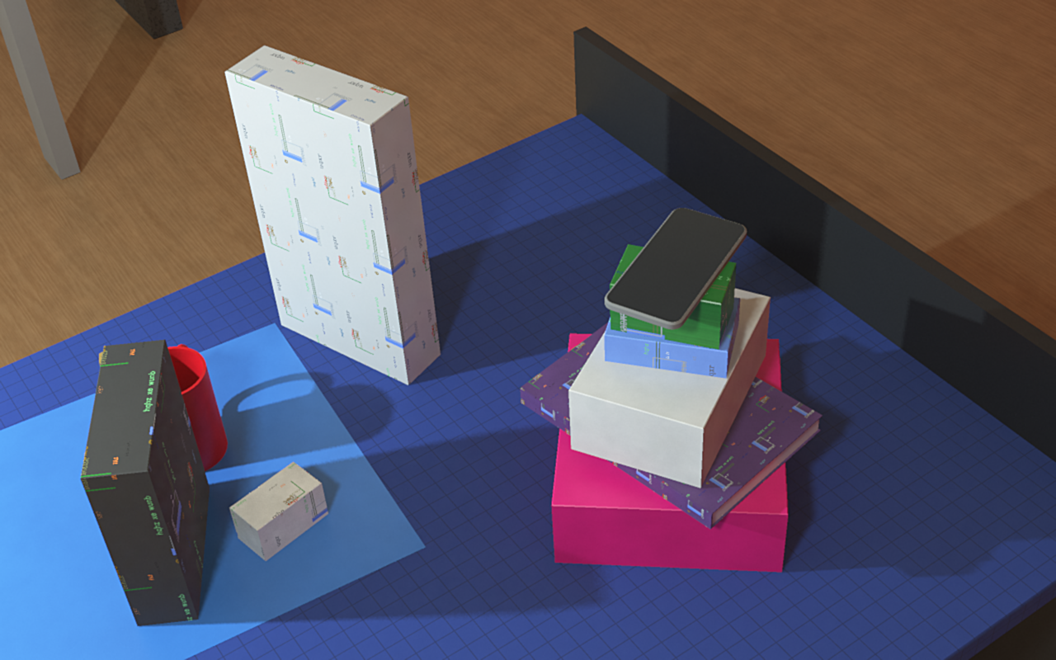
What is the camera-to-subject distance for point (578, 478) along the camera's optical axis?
1318 mm

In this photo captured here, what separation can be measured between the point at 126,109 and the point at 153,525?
6.798 feet

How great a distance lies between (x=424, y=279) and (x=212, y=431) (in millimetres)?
265

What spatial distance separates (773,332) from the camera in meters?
1.573

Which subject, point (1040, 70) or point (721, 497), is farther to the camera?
point (1040, 70)

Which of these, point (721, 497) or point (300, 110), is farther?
point (300, 110)

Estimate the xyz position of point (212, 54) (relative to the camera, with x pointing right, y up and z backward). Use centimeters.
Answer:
(-72.2, 63.1, -327.4)

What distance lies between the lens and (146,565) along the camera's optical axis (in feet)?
4.149

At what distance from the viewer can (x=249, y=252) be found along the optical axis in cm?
272.4

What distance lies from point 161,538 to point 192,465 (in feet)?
0.450

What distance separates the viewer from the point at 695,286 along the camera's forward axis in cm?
121.6

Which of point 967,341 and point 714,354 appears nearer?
point 714,354

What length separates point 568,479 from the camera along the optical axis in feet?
4.324

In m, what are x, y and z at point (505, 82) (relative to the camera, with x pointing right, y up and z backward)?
(-0.050, 0.541, -3.123)

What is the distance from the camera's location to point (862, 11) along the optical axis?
326.9 centimetres

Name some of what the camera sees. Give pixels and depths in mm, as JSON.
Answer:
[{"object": "phone", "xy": [676, 268], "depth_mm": 1235}]

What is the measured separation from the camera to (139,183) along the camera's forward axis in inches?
114.58

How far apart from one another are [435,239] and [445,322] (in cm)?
15.2
